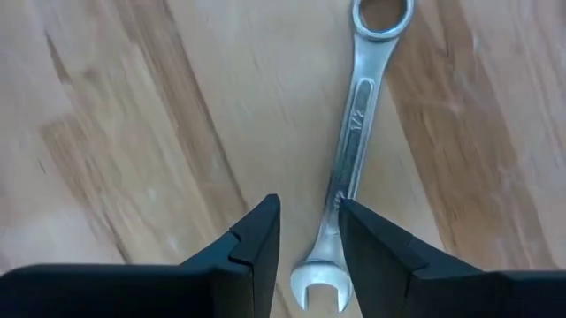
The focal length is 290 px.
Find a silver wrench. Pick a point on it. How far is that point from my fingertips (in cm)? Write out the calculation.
Where the fingertips would meet: pixel (312, 211), depth ≈ 11.0 cm
Silver wrench: pixel (352, 141), depth ≈ 10.9 cm
Ahead = object depth - fingertip depth = 10.9 - 11.0 = -0.1 cm
Right of the fingertips ≈ 1.5 cm
Down from the fingertips ≈ -2.7 cm
Straight-line distance = √(ahead² + right² + down²) = √((-0.1)² + 1.5² + (-2.7)²) = 3.1 cm
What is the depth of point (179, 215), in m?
0.130
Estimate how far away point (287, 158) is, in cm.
11.6
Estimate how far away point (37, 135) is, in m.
0.136
